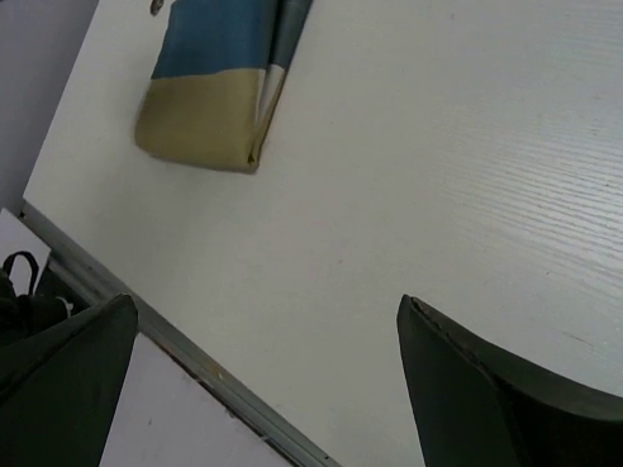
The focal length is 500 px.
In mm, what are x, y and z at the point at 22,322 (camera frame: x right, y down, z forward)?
(-307, 94, 506)

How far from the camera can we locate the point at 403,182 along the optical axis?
37.5cm

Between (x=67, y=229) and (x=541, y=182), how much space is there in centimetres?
57.4

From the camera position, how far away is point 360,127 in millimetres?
409

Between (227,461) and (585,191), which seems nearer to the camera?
(585,191)

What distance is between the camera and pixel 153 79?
0.55 m

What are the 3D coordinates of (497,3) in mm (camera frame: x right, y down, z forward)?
(133, -166, 366)

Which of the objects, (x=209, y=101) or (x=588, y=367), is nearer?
(x=588, y=367)

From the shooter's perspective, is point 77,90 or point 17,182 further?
point 17,182

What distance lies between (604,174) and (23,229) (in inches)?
28.57

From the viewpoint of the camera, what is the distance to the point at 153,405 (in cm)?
47.5

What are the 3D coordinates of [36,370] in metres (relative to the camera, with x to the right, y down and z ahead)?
(-0.050, 0.025, 0.087)

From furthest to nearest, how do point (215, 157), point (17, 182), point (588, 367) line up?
point (17, 182) > point (215, 157) > point (588, 367)

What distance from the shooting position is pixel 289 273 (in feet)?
1.38

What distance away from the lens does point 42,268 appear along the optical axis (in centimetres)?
65.8

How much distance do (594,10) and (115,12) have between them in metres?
0.62

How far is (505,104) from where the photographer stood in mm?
346

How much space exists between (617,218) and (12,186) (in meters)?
0.82

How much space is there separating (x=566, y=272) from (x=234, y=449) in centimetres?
29.0

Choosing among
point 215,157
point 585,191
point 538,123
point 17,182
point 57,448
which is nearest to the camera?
point 57,448

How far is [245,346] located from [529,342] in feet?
0.76

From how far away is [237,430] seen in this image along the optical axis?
41.2 centimetres

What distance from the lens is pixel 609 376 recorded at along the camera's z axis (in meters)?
0.28
